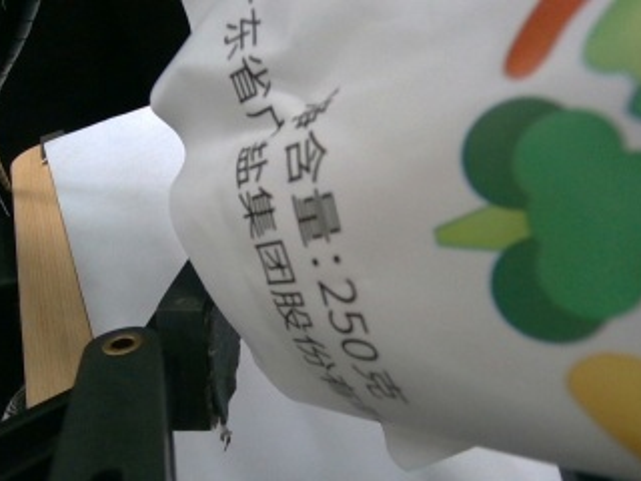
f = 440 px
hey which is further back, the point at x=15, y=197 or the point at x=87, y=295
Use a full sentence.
Comparing the point at x=87, y=295 and the point at x=15, y=197, the more distant object is the point at x=15, y=197.
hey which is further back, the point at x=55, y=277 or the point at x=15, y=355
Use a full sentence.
Comparing the point at x=15, y=355 and the point at x=55, y=277, the more distant object is the point at x=15, y=355.
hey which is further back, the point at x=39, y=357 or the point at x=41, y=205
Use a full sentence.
Comparing the point at x=41, y=205 and the point at x=39, y=357, the more distant object is the point at x=41, y=205.
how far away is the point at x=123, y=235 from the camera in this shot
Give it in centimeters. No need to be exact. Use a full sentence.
In this image, the depth of the point at x=123, y=235 is roughly 25 centimetres.
